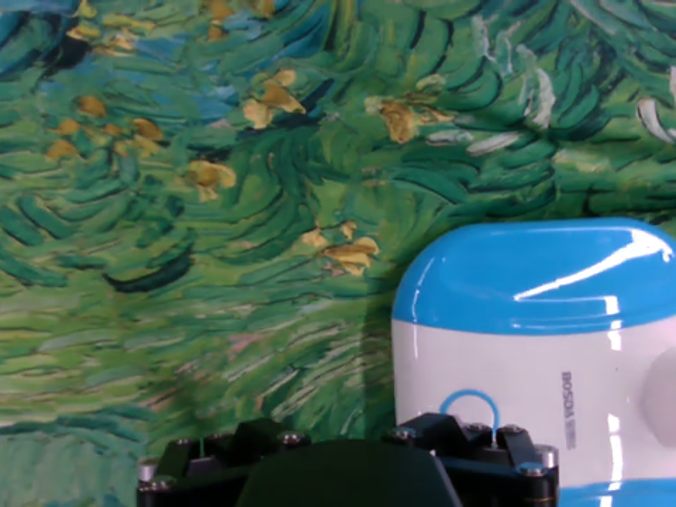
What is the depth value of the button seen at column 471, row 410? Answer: 11.2 in
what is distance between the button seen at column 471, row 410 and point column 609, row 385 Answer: 2.6 in
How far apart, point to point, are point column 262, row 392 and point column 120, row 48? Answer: 6.7 in
